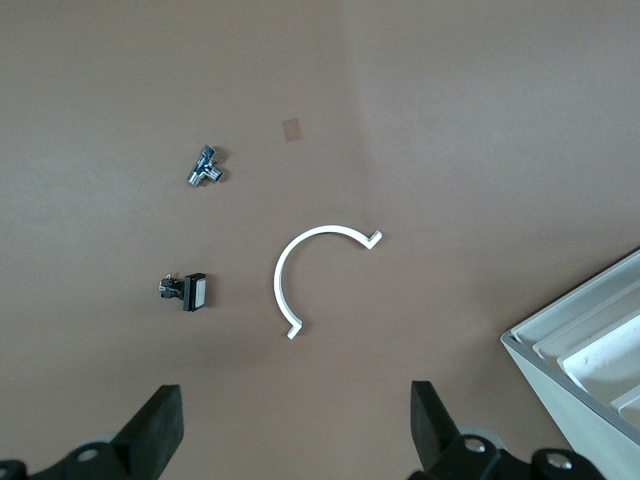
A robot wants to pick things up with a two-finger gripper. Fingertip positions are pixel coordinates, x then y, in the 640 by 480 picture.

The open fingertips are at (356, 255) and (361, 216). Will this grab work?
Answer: Yes

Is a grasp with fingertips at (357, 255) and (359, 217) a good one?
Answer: Yes

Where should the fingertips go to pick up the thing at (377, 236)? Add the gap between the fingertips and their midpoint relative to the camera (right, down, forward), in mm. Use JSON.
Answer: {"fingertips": [[360, 249], [361, 227]], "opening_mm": 33, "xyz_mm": [54, -8, 554]}

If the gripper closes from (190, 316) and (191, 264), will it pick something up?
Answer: Yes

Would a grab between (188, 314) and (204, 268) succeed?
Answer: Yes

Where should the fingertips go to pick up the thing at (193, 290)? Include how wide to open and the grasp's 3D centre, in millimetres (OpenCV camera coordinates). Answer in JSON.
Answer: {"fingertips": [[187, 264], [187, 316]], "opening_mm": 77, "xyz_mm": [-196, 67, 561]}

